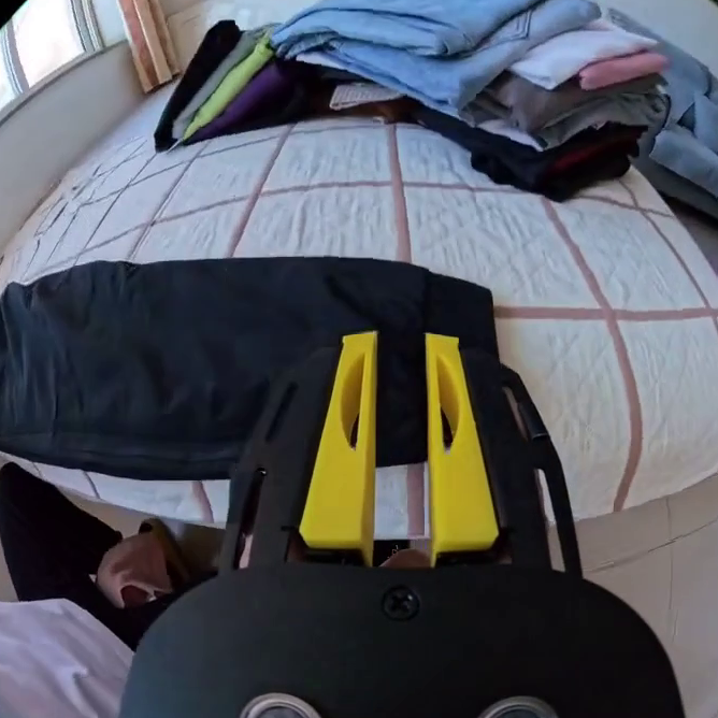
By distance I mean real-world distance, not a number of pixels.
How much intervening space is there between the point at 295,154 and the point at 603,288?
471mm

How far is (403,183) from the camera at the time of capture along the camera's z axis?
34.6cm

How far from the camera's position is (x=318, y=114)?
497 mm

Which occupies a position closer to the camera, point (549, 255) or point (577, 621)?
point (577, 621)

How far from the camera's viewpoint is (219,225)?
34.9 cm

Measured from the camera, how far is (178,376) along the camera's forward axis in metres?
0.246

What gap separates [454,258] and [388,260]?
0.070 meters

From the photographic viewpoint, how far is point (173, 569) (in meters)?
0.561

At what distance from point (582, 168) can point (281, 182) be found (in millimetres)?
415

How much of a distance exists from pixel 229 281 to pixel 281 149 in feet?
1.029

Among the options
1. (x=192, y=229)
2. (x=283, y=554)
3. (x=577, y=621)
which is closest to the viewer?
(x=577, y=621)

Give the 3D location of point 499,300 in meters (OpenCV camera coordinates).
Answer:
(0.124, -0.054, 0.246)

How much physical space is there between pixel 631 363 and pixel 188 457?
1.319ft

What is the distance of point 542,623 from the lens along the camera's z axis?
0.108 ft

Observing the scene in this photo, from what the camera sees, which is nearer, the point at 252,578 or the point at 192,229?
the point at 252,578

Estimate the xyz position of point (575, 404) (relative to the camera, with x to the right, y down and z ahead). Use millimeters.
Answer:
(172, 35, 196)

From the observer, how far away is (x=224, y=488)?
23.3 centimetres

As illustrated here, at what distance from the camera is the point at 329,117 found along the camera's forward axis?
19.00 inches

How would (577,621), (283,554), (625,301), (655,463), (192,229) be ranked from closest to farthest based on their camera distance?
(577,621) < (283,554) < (655,463) < (625,301) < (192,229)

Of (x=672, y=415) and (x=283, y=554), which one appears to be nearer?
(x=283, y=554)

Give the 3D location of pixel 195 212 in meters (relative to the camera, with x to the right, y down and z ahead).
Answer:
(-0.242, -0.210, 0.379)

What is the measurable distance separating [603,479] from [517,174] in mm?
369

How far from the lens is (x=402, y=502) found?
0.214 m
